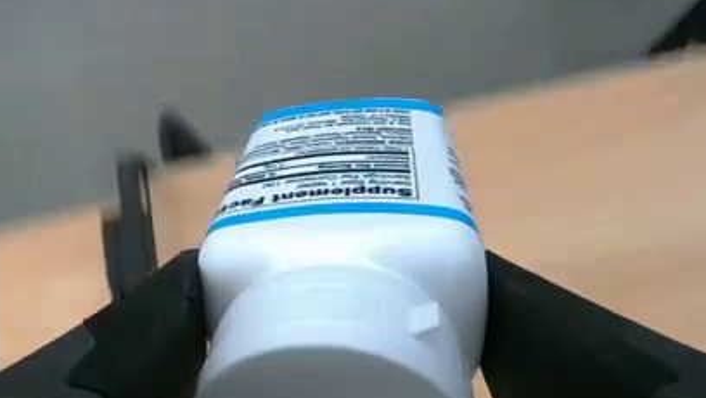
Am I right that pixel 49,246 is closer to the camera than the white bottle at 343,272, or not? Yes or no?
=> No
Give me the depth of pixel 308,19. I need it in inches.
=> Approx. 51.3 in
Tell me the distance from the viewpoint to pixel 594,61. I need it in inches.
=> Approx. 48.5 in
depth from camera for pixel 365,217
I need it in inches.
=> Approx. 3.4 in
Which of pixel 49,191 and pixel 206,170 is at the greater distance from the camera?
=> Pixel 49,191
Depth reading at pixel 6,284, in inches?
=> Approx. 14.1 in
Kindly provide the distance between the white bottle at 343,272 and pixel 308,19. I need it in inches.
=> Approx. 51.4 in
